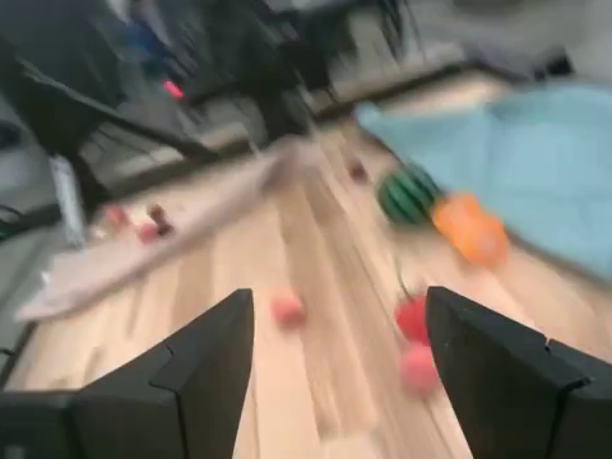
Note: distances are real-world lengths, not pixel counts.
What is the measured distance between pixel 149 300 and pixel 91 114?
14.83 inches

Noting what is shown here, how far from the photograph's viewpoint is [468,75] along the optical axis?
0.719 meters

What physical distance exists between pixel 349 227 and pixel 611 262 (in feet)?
0.783

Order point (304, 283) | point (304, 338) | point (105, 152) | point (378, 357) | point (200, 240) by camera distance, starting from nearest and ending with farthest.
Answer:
1. point (378, 357)
2. point (304, 338)
3. point (304, 283)
4. point (200, 240)
5. point (105, 152)

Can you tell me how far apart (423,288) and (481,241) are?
0.206 ft

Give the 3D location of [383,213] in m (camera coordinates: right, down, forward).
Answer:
(0.087, -0.018, 0.468)

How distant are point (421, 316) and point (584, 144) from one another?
0.302 metres

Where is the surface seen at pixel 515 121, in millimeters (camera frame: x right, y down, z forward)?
(269, -138, 532)

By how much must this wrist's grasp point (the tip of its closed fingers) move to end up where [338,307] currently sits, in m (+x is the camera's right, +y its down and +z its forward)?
(0.020, 0.051, 0.262)

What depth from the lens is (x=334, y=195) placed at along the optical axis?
20.88 inches

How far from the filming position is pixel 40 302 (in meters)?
0.511

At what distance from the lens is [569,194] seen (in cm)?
38.6

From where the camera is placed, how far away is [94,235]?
2.137 feet

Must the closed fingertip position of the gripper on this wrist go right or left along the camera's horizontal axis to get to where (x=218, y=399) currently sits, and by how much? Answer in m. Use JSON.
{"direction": "left", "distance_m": 0.025}

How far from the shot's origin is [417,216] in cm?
41.2

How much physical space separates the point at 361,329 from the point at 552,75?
1.605 feet

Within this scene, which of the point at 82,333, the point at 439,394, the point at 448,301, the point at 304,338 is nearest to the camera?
the point at 448,301

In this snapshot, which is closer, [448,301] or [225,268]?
[448,301]

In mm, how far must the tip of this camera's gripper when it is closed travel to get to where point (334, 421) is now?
209

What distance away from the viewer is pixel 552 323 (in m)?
0.297

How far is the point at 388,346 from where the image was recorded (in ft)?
1.058

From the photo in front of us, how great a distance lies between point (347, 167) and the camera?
58.0cm

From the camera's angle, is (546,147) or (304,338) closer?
(304,338)

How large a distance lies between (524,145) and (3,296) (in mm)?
713

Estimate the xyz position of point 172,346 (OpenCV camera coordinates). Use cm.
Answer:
(-2.4, 2.1, 7.3)

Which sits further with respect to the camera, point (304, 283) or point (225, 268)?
point (225, 268)

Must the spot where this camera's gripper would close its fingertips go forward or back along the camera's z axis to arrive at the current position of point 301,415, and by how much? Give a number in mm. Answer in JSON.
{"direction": "forward", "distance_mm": 186}
